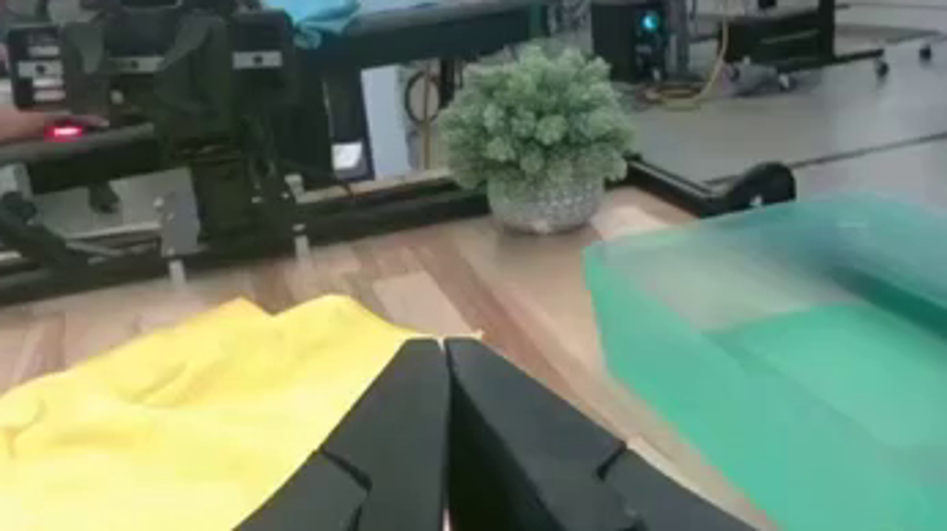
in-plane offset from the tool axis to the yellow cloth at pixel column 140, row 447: 12.3 cm left / 21.9 cm down
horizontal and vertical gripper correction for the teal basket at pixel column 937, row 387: 27.1 cm right / 17.3 cm down
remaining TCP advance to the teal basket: 27.8 cm
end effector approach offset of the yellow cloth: 29.4 cm
